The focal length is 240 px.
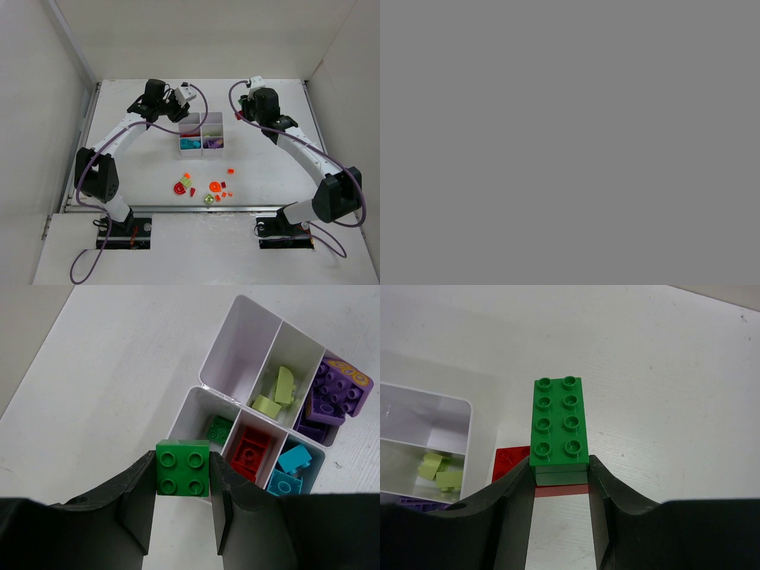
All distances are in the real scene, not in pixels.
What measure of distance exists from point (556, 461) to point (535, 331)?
1.024 ft

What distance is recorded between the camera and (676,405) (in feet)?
1.253

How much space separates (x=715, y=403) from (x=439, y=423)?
429 mm

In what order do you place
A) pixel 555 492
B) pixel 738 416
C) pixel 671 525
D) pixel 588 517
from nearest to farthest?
pixel 671 525 → pixel 555 492 → pixel 588 517 → pixel 738 416

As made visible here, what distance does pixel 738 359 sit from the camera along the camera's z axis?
1.350 feet

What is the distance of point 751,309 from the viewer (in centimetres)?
43.7

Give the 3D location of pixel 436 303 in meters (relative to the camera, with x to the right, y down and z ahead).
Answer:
(-0.213, -0.196, 0.375)

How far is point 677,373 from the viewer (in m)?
0.394

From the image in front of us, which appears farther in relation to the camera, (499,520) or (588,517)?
(588,517)

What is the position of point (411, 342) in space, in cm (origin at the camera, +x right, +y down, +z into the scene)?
(-24.1, -13.0, 35.9)

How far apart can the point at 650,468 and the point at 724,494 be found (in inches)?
4.82

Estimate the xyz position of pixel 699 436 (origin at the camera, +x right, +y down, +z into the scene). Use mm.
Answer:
(205, 14, 375)

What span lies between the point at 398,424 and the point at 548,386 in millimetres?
207

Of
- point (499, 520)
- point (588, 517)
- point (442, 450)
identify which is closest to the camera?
point (499, 520)

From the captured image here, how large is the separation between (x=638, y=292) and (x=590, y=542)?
0.418m

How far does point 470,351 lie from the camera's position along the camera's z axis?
36.6 cm

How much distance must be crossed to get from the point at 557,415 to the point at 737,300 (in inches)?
18.69

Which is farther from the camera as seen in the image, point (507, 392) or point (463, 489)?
point (507, 392)

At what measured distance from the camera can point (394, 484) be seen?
0.268 metres

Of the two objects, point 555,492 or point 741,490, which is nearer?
point 555,492

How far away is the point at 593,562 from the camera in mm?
323

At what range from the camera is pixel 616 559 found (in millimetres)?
67

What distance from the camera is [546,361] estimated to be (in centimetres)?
37.5
